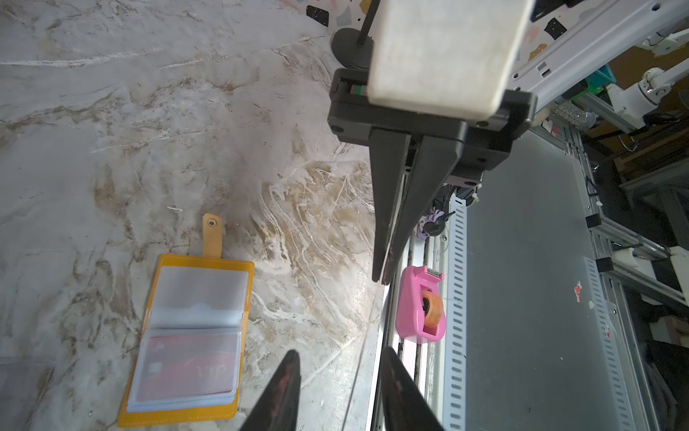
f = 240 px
Give an estimate of the distance between the spot at (176, 281) and the spot at (392, 264). Use mm.
Answer:
259 millimeters
What distance is the spot at (392, 264) from the camera at? Use mm.
Answer:
140 millimeters
How far from the camera would you say the spot at (176, 281) is? Use mm.
Answer:
278 millimeters
please estimate depth for the spot at (533, 348)
Use mm.
Answer:
425 millimeters
Please report the distance between the lens and the spot at (389, 210). Use mm.
Answer:
133 millimeters
